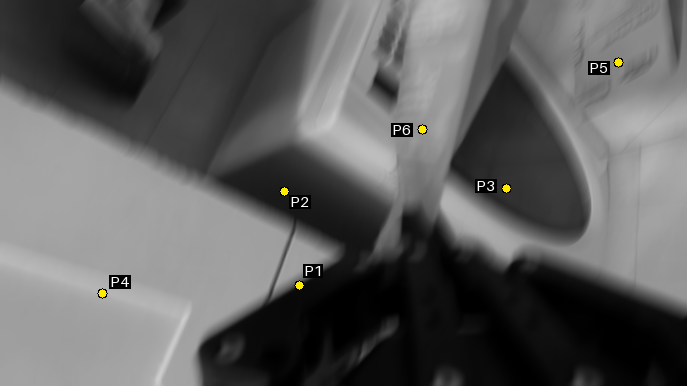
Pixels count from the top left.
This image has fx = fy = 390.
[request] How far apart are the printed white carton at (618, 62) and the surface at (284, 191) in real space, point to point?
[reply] 33.2 cm
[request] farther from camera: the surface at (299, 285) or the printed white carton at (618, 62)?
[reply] the printed white carton at (618, 62)
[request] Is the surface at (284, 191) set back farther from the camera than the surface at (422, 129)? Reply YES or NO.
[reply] YES
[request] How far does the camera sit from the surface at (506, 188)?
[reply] 41.4 cm
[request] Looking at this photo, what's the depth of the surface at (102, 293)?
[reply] 20.2 cm
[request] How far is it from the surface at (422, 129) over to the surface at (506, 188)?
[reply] 29.0 cm
